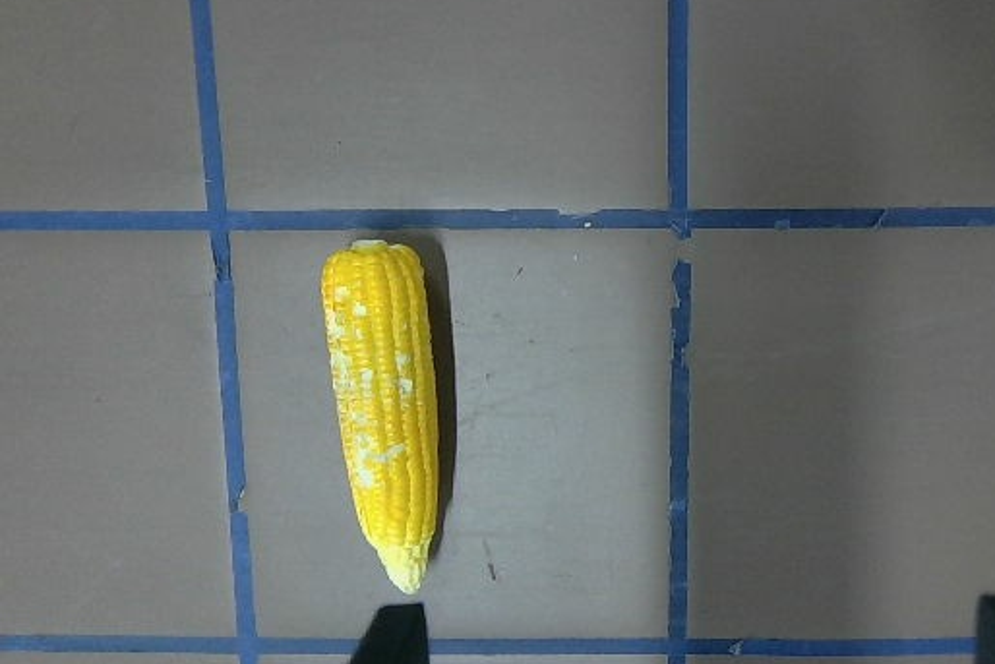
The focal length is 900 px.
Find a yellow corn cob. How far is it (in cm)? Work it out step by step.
Position in the image: (372, 281)
Edge pixels: (339, 421), (437, 410)
Size in the image = sqrt((437 - 339)^2 + (421 - 410)^2) = 99 px
True size ≈ 4.9 cm
Depth = focal length * true size / size in the image = 900 * 4.9 / 99 = 44.5 cm
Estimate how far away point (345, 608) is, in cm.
50.9
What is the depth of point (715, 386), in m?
0.484
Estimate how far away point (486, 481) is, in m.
0.496
